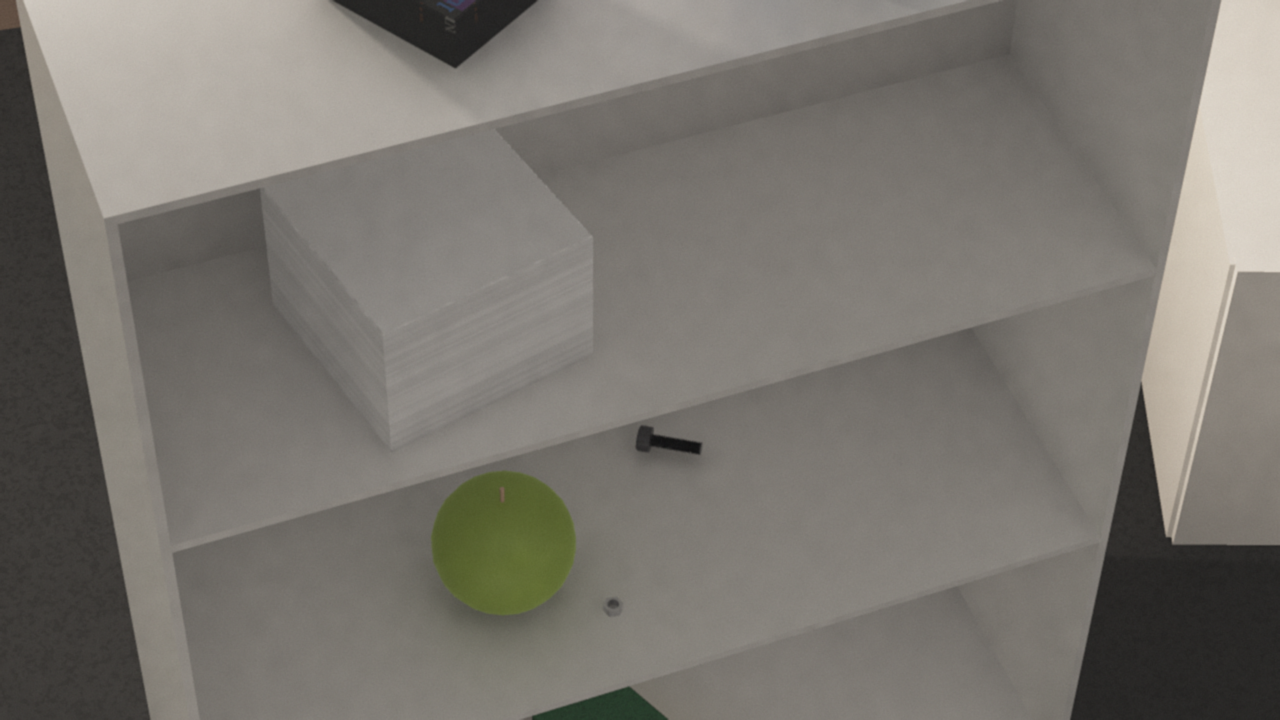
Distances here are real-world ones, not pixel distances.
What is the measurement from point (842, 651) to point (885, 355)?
0.23 metres

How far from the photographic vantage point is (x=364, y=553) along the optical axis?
1663 millimetres

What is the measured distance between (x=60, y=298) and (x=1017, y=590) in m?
0.71

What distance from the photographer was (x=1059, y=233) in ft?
5.02

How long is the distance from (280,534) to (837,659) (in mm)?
402

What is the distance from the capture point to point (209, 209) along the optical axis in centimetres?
148.4

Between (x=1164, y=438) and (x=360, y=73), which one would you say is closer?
(x=360, y=73)

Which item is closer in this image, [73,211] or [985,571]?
[73,211]

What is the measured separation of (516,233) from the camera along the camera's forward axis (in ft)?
4.62

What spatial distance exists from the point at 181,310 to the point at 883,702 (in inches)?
23.14

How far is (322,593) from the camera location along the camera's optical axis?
1.64m

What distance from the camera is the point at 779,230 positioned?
1.53m

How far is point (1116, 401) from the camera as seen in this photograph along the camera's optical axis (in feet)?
5.27

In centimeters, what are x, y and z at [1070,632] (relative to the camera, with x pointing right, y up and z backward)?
(25.3, -16.0, -176.0)

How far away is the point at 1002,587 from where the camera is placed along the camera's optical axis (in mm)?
1849

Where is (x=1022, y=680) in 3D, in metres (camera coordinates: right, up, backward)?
(0.238, -0.199, -1.859)
